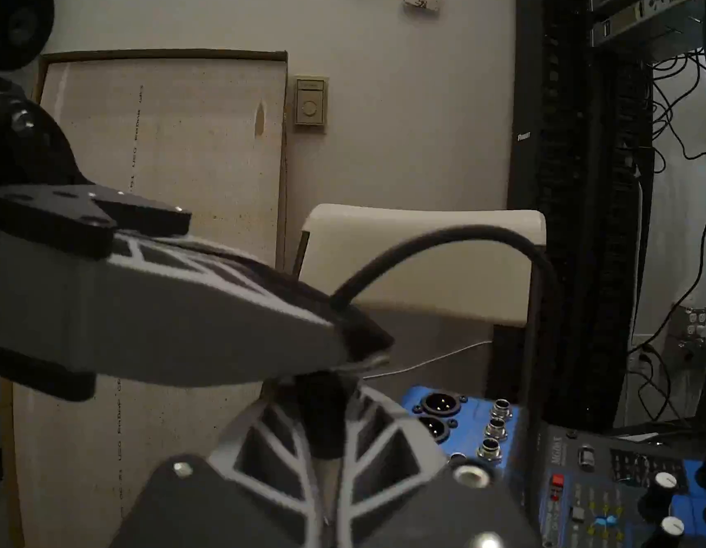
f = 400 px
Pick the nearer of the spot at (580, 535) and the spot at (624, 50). The spot at (580, 535).
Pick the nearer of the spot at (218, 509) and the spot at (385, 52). The spot at (218, 509).
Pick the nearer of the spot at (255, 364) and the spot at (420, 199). The spot at (255, 364).
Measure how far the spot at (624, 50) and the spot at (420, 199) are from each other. 59.5 centimeters.
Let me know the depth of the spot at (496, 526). 6.4 centimeters.
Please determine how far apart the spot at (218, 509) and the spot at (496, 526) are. 4.8 centimeters.
